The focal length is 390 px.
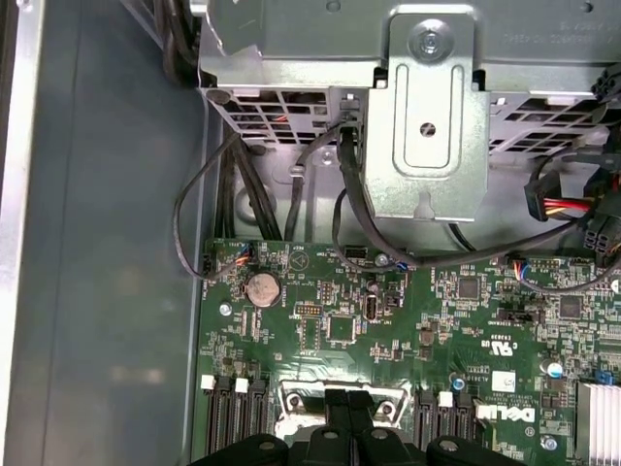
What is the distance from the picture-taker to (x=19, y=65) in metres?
0.10

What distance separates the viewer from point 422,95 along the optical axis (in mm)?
153

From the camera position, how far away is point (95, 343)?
143 millimetres

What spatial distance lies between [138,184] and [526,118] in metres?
0.18

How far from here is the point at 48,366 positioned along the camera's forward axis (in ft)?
0.39

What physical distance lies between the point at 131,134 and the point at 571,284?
24.6cm

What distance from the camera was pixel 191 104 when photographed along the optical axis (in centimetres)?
21.8

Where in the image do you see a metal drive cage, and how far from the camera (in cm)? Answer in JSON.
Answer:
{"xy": [427, 126], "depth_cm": 15.4}

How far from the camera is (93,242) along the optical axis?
0.14 metres

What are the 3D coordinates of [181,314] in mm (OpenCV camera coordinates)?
(-74, 44, 222)

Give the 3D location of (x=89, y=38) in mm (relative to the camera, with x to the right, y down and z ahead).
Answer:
(-76, -69, 130)

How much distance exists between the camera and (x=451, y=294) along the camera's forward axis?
22.8 centimetres

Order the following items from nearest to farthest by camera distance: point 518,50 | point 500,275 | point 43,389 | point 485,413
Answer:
point 43,389
point 518,50
point 485,413
point 500,275

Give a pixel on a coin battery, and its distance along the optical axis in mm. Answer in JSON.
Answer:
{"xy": [261, 287], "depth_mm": 231}

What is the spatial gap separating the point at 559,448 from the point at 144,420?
0.750 feet

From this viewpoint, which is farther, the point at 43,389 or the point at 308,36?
the point at 308,36

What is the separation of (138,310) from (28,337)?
0.205 ft

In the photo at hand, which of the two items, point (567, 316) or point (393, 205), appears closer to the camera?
point (393, 205)

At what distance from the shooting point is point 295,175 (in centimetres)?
25.0
